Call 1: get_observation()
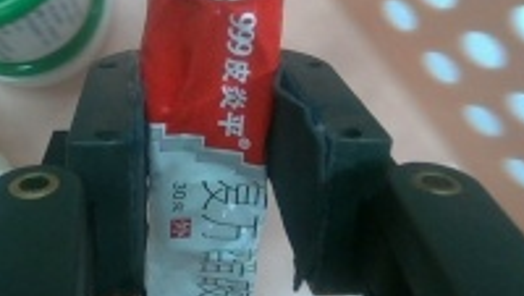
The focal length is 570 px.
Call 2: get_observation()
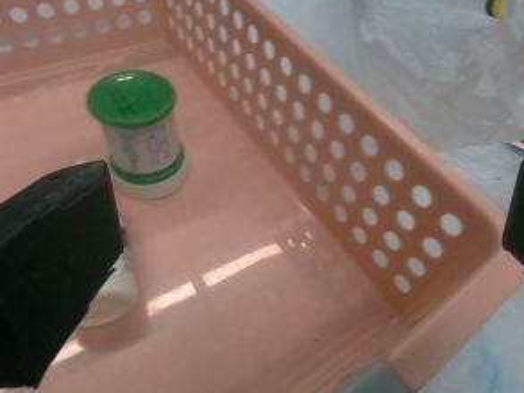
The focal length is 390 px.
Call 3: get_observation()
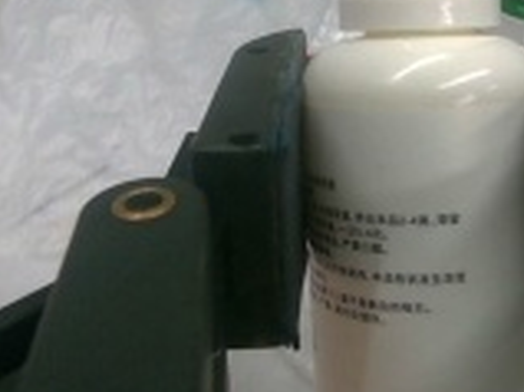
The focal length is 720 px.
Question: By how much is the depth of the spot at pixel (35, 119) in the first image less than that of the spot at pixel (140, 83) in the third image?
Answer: 7.1 centimetres

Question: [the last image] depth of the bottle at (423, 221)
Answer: roughly 7.4 centimetres

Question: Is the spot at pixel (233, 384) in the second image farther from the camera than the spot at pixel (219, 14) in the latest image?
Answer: no

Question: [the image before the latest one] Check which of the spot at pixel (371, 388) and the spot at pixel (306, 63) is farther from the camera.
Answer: the spot at pixel (306, 63)

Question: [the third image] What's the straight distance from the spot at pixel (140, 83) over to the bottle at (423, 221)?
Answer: roughly 14.5 centimetres

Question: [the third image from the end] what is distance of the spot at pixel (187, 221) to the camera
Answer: roughly 10.2 centimetres

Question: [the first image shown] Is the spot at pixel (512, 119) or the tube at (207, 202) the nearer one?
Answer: the tube at (207, 202)

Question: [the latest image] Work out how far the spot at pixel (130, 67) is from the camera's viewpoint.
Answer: roughly 20.9 centimetres

